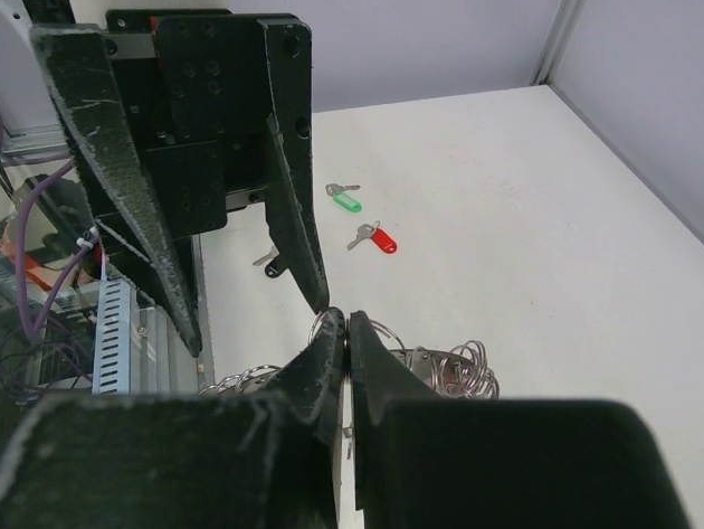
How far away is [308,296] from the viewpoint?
192 mm

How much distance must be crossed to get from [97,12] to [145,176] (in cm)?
6.4

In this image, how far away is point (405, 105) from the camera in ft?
2.655

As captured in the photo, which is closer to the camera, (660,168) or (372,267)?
(372,267)

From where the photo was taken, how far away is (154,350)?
493mm

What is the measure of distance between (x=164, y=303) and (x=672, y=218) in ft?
2.480

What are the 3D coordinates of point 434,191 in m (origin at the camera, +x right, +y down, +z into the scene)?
(0.127, -0.112, 0.671)

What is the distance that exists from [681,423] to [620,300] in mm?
159

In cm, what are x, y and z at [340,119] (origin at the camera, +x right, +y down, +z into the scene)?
(-2.1, -25.9, 77.6)

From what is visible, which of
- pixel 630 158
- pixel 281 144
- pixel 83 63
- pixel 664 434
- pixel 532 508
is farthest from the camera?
pixel 630 158

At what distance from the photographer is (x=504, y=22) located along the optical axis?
2.671ft

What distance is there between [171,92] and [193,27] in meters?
0.026

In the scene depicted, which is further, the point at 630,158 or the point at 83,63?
the point at 630,158

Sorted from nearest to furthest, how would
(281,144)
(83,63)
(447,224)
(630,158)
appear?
(83,63) < (281,144) < (447,224) < (630,158)

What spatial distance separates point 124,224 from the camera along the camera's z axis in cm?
18.7

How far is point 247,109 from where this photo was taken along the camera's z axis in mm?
188

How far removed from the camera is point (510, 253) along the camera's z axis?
604mm

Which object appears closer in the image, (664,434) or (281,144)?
(281,144)

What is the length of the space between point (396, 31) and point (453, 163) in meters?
0.268

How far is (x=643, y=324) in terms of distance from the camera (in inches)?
21.40

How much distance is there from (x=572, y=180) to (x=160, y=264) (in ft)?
2.318

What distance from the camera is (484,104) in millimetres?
825

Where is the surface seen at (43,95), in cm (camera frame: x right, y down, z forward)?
(-49.3, -26.9, 68.9)
